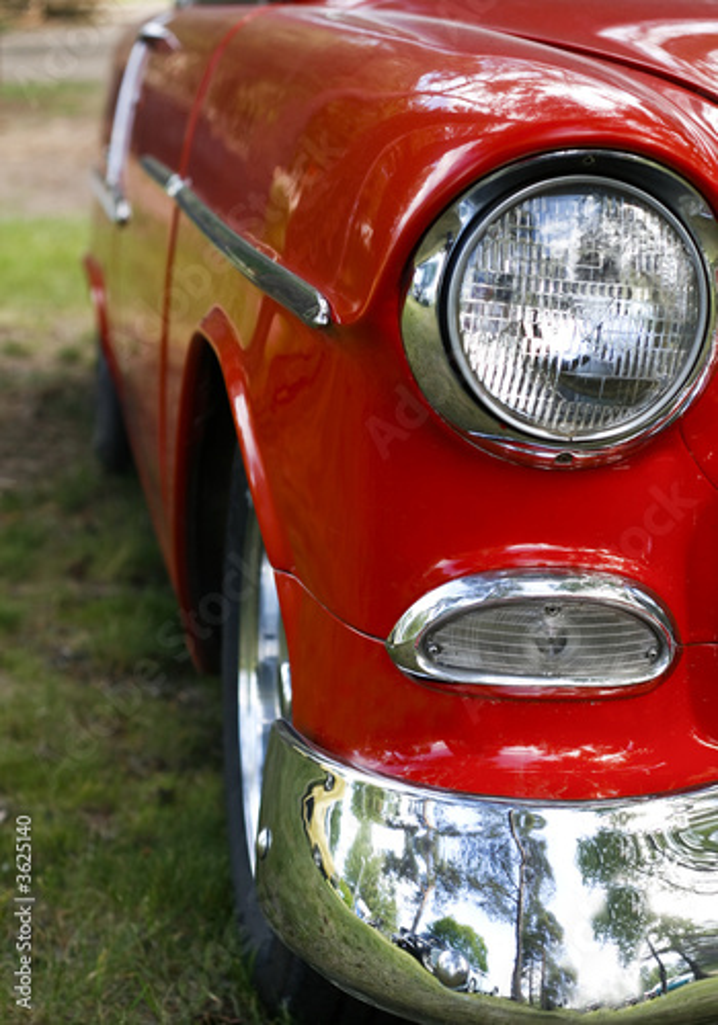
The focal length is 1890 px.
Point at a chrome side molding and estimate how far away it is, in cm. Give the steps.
Position in the image: (243, 251)
Edge pixels: (140, 160), (327, 324)
Apparent size = √((327 − 140)² + (324 − 160)²) = 249 px
Real size ≈ 28.1 cm
Distance from the camera = focal length × real size ÷ apparent size = 1890 × 28.1 ÷ 249 = 213.3 cm
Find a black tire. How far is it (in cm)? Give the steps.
Position in the image: (109, 421)
Edge pixels: (99, 347), (115, 472)
Apparent size = √((115 − 99)² + (472 − 347)²) = 126 px
Real size ≈ 28.5 cm
Distance from the camera = focal length × real size ÷ apparent size = 1890 × 28.5 ÷ 126 = 427.5 cm
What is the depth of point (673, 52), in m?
2.055
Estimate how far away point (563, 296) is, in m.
1.857
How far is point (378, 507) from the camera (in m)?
1.929
